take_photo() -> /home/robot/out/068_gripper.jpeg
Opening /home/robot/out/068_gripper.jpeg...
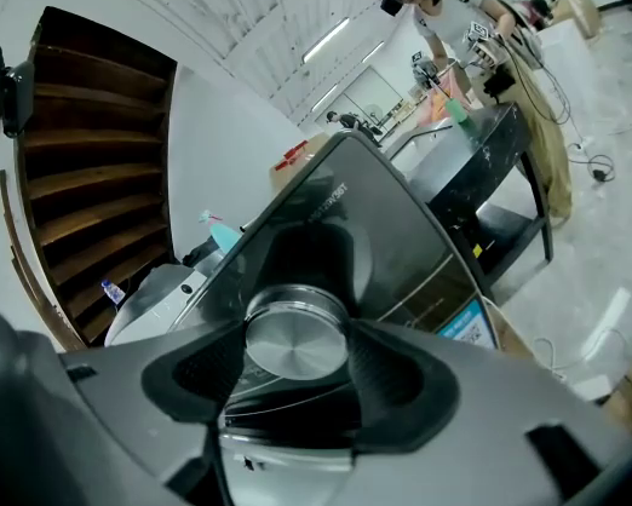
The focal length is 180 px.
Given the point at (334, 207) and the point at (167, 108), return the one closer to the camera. point at (334, 207)
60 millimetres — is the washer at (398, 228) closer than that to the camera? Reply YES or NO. NO
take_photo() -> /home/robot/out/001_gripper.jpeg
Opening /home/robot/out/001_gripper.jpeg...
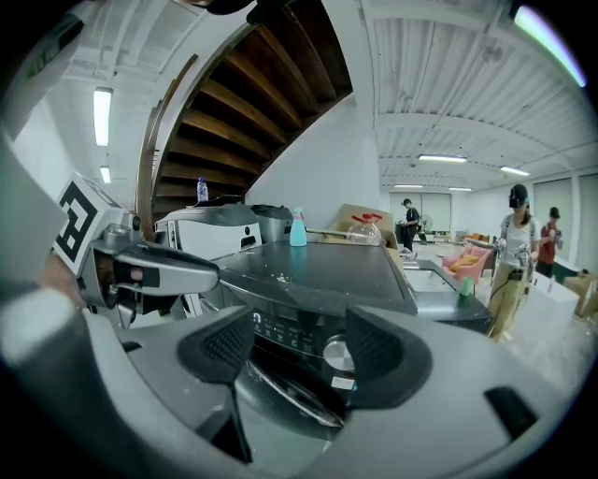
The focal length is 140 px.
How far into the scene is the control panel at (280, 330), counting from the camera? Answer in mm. 227
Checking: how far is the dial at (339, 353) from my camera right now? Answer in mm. 169
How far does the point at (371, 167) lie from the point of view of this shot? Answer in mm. 1745
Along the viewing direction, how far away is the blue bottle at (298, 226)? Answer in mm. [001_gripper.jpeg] 678
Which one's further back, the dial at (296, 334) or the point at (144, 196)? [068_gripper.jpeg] point at (144, 196)
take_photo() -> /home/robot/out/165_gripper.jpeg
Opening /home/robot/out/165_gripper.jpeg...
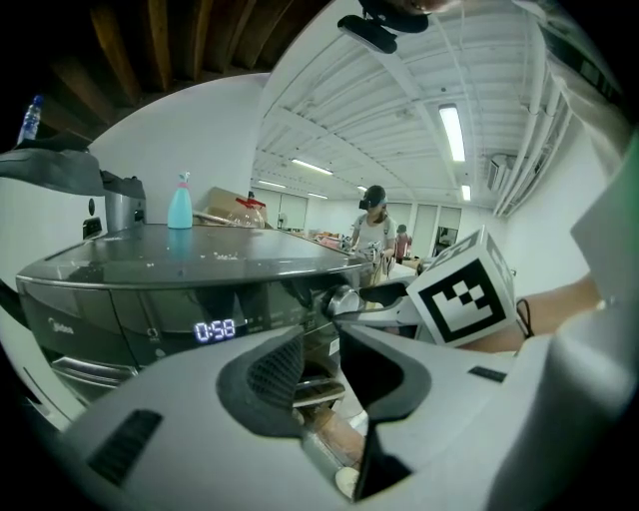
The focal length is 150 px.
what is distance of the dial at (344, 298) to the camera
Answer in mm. 222
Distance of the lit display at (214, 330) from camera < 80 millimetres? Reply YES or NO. NO
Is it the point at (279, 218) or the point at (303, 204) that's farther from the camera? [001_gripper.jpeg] point at (303, 204)
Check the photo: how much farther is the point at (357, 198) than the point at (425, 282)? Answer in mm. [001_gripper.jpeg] 779
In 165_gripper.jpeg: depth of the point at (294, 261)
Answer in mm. 226
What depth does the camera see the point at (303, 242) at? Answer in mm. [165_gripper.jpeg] 439
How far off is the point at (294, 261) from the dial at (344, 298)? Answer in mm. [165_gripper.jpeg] 96
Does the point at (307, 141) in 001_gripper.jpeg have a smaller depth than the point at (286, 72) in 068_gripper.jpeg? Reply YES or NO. YES
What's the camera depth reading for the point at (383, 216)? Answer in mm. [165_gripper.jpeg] 1256
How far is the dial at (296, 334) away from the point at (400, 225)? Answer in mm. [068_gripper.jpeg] 78
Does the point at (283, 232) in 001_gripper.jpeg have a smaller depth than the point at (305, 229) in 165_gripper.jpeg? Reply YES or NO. YES
